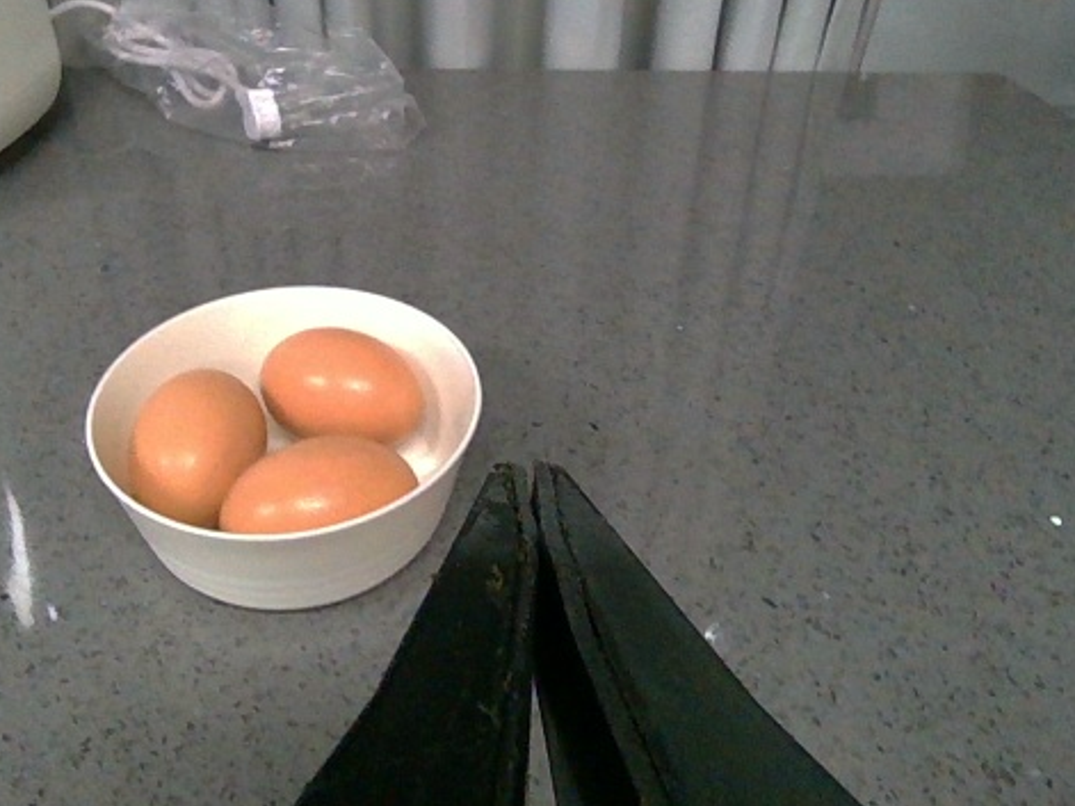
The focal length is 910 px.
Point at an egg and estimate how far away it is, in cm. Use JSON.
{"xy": [311, 482], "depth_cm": 24.9}
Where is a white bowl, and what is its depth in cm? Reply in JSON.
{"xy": [322, 567], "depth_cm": 24.4}
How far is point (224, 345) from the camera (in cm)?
31.9
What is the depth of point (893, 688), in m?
0.25
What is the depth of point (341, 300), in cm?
32.4
